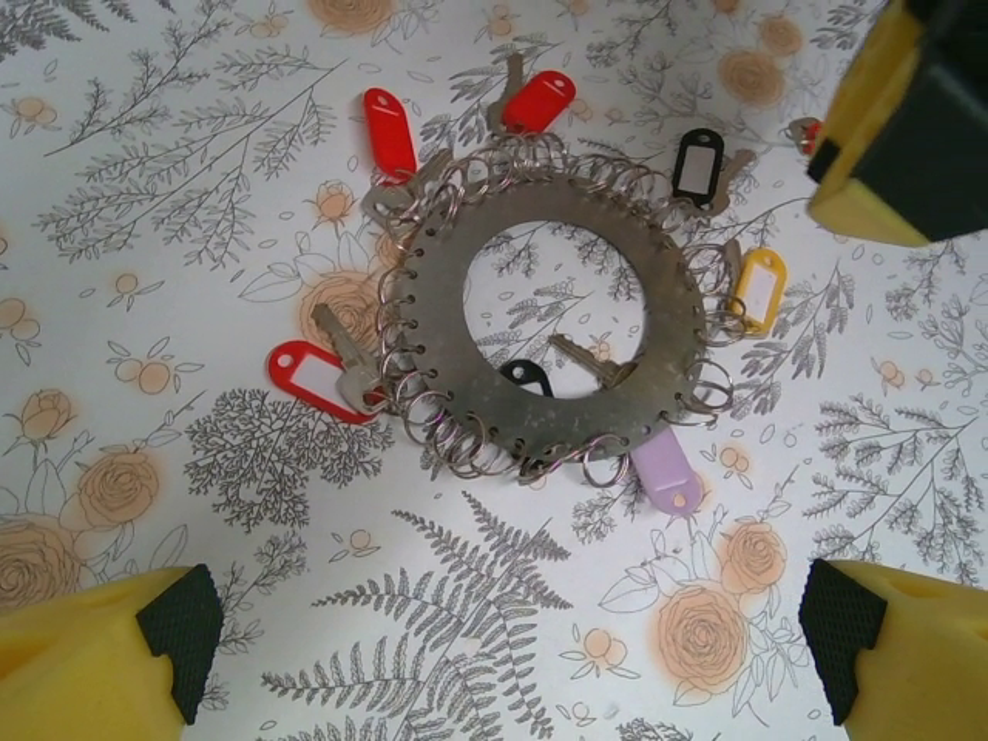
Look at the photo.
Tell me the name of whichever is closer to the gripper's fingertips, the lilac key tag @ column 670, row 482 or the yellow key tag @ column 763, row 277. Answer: The lilac key tag.
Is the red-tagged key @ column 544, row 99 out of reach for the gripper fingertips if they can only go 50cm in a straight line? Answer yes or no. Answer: No.
